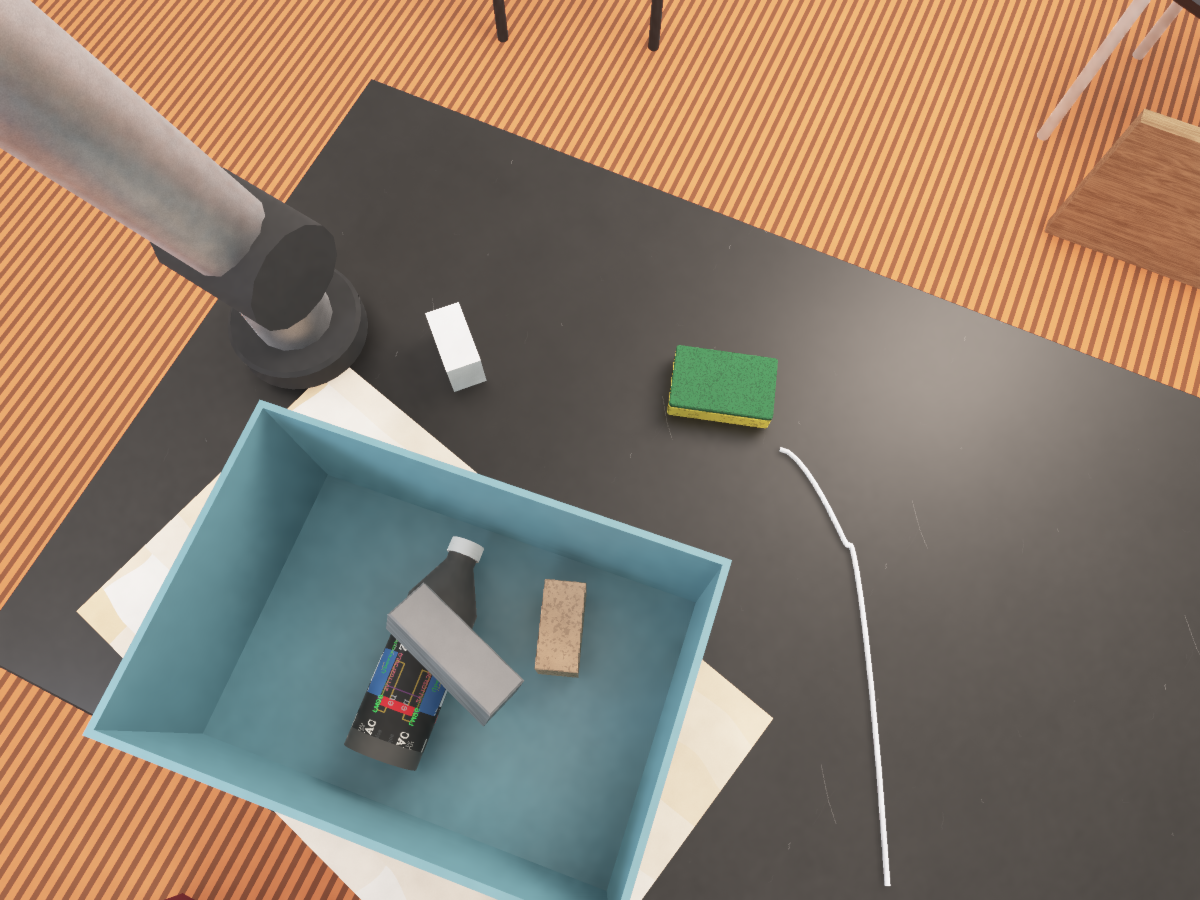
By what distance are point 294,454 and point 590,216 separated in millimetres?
406

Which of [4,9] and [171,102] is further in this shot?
[171,102]

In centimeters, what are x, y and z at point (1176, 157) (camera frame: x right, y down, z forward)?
(111.5, -56.6, 161.4)

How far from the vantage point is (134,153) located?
1.699ft

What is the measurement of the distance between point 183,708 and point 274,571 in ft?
0.441

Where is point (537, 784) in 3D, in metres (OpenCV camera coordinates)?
(-0.053, 0.284, 0.709)

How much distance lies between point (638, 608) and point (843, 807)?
240mm

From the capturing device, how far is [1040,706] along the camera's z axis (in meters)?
0.737

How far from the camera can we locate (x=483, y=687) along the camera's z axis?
2.090 ft

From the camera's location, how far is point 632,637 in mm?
751

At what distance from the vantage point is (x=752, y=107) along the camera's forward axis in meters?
2.039

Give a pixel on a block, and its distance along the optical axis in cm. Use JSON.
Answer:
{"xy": [453, 653], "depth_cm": 64.4}

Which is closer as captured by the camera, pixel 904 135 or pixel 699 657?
pixel 699 657

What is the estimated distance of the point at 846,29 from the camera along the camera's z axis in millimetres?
2124

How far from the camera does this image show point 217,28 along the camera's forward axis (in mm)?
2109

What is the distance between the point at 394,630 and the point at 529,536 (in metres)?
0.145

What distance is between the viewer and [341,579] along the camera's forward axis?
766 mm

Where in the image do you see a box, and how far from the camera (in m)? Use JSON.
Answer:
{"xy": [561, 628], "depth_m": 0.702}

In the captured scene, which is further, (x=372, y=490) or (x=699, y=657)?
(x=372, y=490)
